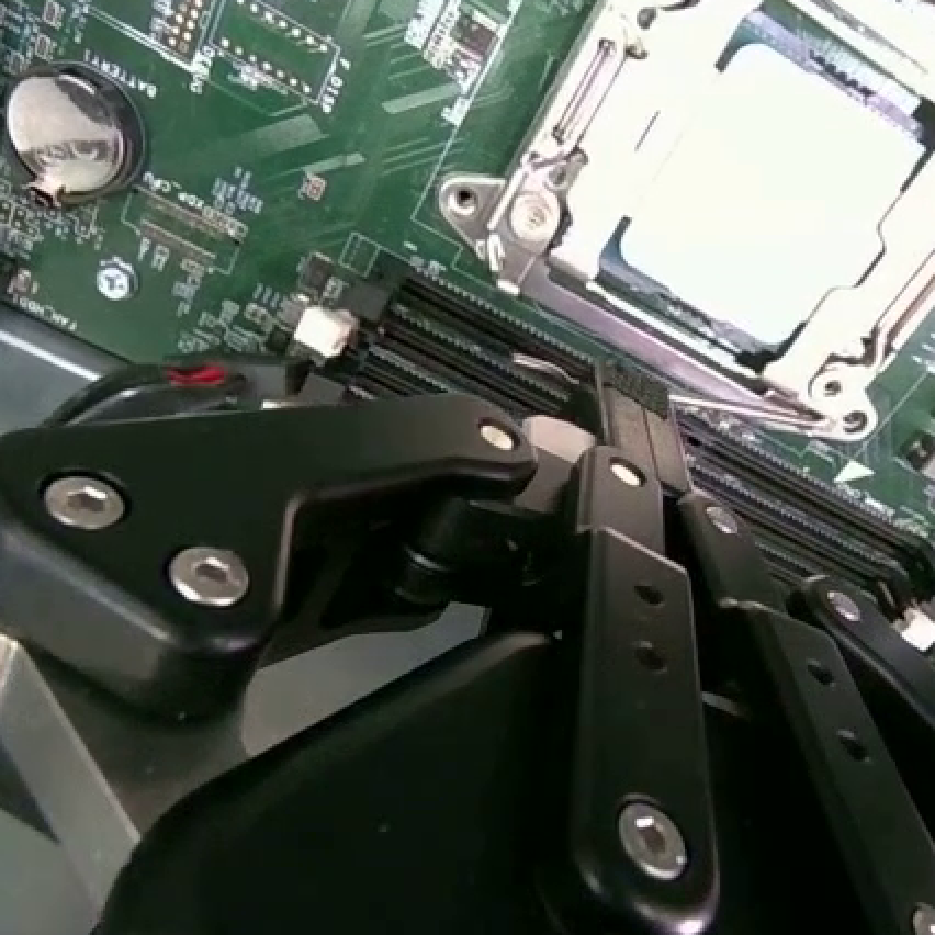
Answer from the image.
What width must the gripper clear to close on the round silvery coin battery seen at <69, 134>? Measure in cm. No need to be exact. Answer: 2 centimeters
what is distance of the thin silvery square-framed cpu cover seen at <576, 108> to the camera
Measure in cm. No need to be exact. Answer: 15 centimeters
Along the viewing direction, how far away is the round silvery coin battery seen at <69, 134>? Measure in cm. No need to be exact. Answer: 15 centimeters
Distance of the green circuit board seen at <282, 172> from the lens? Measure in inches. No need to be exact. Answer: 6 inches
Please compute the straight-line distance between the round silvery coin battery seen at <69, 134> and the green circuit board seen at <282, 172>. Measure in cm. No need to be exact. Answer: 4 centimeters
